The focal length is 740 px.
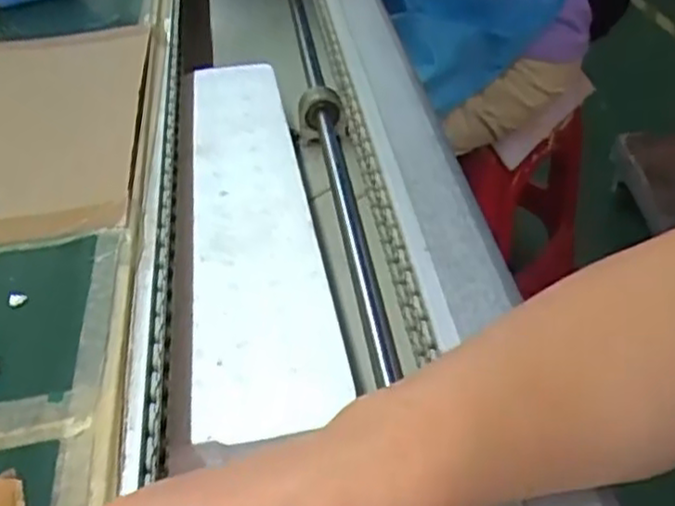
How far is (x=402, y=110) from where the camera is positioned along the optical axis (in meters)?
0.510

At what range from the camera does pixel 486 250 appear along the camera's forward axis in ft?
1.291

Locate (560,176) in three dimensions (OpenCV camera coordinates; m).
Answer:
(0.415, -0.142, 1.384)

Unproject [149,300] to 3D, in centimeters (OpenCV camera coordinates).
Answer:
(-10.1, 2.5, 39.4)

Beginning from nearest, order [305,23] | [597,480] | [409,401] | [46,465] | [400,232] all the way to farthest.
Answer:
[409,401], [597,480], [46,465], [400,232], [305,23]

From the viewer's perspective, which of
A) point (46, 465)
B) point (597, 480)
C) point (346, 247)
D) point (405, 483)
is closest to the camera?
point (405, 483)

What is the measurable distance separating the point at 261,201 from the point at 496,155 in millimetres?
581

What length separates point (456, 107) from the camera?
0.927 metres

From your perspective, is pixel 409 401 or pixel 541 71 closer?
pixel 409 401

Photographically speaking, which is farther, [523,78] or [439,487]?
[523,78]

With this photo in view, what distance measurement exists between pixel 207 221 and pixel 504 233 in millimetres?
834

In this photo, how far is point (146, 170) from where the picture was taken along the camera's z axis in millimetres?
472

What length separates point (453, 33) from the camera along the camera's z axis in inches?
34.30

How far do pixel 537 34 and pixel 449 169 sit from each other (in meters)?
0.506

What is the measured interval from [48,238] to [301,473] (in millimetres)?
270

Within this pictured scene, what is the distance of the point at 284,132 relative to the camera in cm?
62.4

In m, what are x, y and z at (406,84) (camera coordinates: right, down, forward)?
(0.051, -0.126, 0.551)

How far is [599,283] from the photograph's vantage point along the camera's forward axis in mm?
308

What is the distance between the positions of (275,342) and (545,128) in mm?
700

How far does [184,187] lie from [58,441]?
268 mm

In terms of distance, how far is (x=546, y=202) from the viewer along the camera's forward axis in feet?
4.737

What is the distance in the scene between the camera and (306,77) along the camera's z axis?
2.572ft

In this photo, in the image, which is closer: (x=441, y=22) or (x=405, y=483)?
(x=405, y=483)
